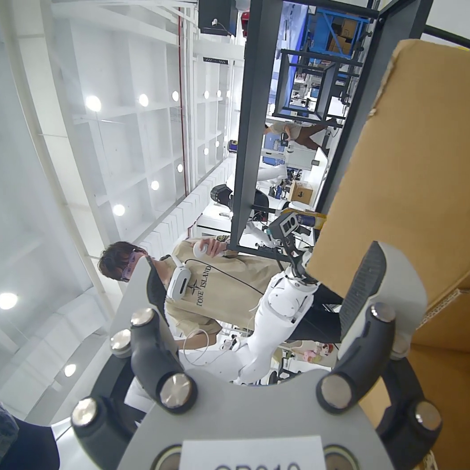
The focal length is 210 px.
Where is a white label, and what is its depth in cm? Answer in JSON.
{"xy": [284, 452], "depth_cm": 4.5}
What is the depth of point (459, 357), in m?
0.206
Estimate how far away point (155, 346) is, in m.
0.069
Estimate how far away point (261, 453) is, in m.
0.045
